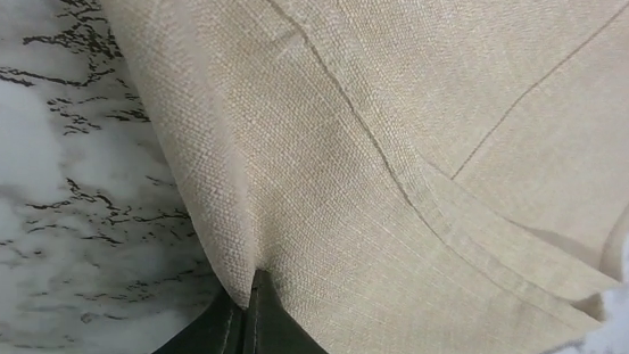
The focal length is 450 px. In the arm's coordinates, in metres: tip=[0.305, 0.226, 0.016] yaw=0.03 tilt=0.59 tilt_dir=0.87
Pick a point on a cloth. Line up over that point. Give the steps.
Cloth: at (392, 130)
Going straight down, the gripper lands at: (245, 275)
Offset right in the picture ≈ 0.051 m
Offset up in the picture ≈ 0.045 m
Picture right, in the arm's axes = (cos(yaw), sin(yaw)) = (cos(0.03), sin(0.03)) = (1.000, 0.030)
Picture up, in the arm's axes = (-sin(yaw), cos(yaw)) = (-0.030, 1.000)
Move = offset right × picture right + offset up × picture up = 0.051 × (1.000, 0.030) + 0.045 × (-0.030, 1.000) = (0.050, 0.047) m
Goal = tip + move = (0.305, 0.226) + (0.050, 0.047) = (0.355, 0.273) m
Length of the move = √(0.050² + 0.047²) = 0.069 m
Already lined up (within 0.02 m)? 0.069 ≥ 0.02, so no
